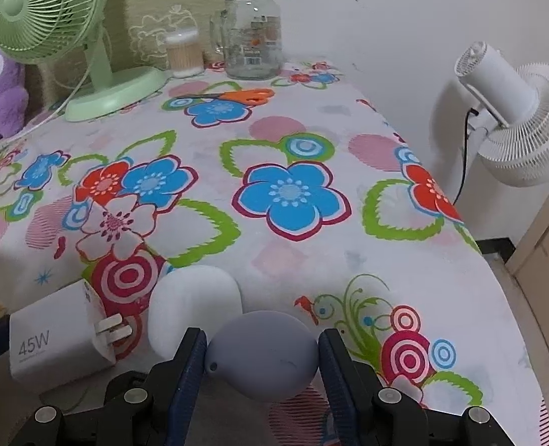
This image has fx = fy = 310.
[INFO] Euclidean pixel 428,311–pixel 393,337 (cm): 2.8
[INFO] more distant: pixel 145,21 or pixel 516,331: pixel 145,21
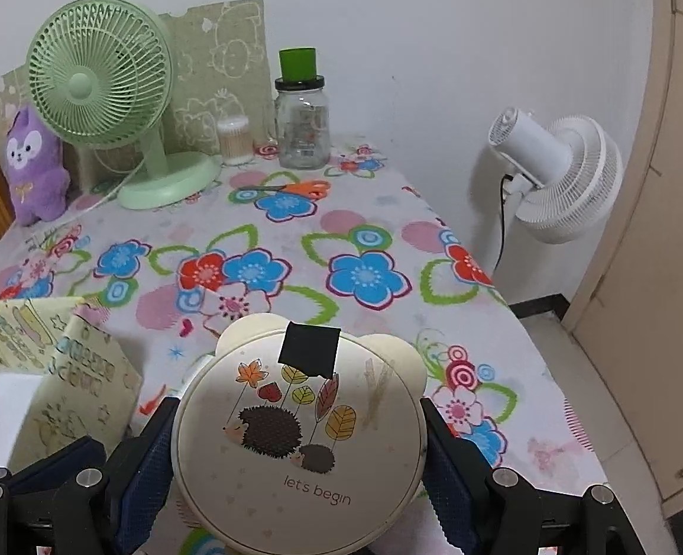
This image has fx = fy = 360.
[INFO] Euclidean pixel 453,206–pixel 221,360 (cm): 82.6
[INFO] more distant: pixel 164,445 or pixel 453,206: pixel 453,206
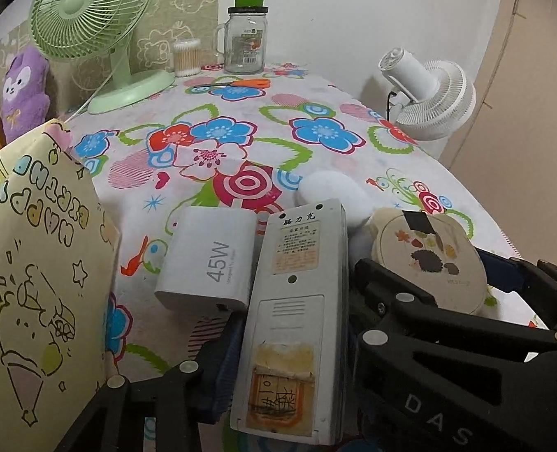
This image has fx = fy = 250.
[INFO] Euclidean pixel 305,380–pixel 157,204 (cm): 15.9
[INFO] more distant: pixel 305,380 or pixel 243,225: pixel 243,225
